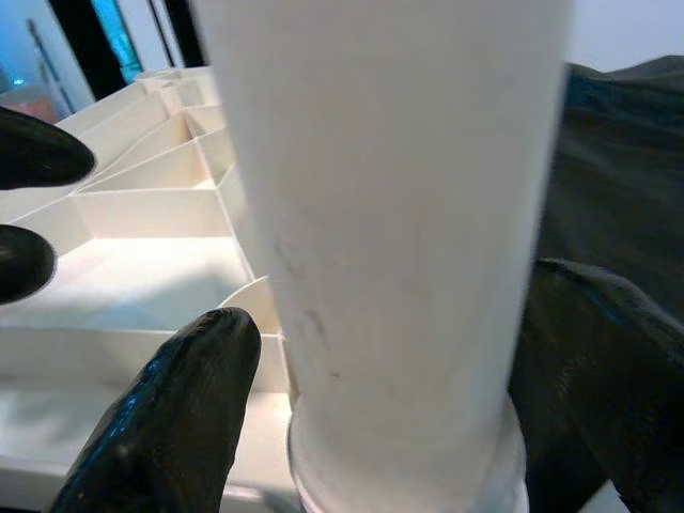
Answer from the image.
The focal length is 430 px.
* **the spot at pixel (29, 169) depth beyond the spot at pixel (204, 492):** 7cm
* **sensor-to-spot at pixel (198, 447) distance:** 7cm
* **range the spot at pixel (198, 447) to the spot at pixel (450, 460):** 5cm
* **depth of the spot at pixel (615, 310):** 7cm
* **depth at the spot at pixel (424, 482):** 8cm
